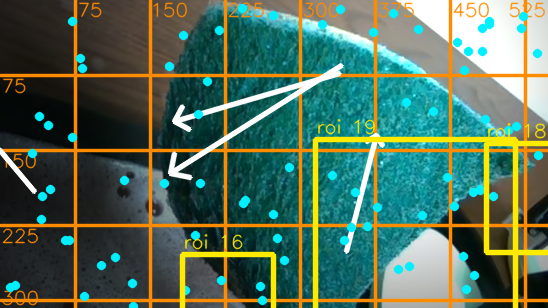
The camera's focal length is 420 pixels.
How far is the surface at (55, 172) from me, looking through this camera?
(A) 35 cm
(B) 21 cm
(B)
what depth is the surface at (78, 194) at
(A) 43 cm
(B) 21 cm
(B)
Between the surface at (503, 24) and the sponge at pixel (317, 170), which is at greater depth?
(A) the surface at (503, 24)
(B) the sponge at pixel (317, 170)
(A)
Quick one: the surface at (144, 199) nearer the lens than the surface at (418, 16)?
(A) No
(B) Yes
(B)
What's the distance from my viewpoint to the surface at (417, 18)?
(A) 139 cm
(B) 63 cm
(B)
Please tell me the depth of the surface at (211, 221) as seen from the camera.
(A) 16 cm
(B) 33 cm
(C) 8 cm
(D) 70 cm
(C)
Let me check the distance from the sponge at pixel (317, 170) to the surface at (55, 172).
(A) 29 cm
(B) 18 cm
(B)
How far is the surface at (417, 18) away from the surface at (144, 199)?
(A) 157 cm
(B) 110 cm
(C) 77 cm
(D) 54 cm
(D)
